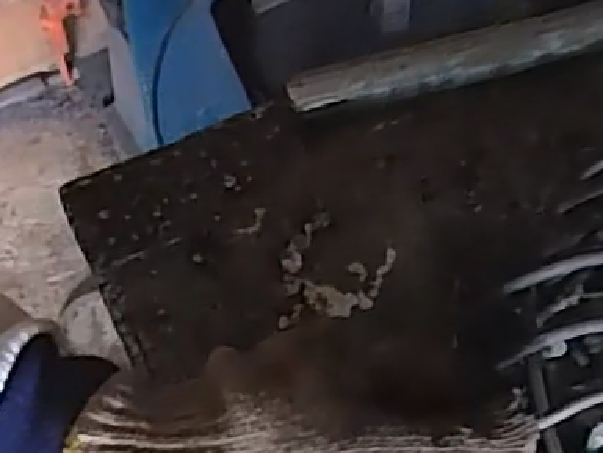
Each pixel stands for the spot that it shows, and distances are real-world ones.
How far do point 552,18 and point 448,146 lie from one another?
0.07 m

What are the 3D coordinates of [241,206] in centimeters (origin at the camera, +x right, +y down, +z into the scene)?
(-2.5, -0.9, 38.6)

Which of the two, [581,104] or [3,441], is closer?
[3,441]

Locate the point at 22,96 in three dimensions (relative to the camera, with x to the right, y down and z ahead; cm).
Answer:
(-42.0, -19.6, 137.8)

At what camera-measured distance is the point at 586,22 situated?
0.39 metres

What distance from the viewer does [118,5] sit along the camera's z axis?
1139 millimetres

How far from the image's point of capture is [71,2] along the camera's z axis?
1.11m

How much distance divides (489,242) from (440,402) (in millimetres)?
122

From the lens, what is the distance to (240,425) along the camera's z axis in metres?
0.26

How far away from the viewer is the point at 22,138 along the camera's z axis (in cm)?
146.1

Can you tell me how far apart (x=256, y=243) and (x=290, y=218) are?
18 mm

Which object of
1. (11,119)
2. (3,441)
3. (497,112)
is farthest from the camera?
(11,119)

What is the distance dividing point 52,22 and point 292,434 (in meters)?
0.99

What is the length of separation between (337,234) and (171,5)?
85.8 cm

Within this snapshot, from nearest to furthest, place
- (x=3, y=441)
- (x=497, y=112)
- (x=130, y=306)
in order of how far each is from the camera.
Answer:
(x=3, y=441) < (x=130, y=306) < (x=497, y=112)

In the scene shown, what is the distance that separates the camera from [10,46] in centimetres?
127.8

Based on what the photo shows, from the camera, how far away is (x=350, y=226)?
15.02 inches

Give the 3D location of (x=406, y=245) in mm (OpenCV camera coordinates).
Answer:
(45, 8, 380)

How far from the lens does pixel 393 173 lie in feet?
1.29

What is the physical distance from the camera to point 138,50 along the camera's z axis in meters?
1.20

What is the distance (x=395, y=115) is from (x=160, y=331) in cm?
14.2

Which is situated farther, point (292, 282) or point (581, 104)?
point (581, 104)
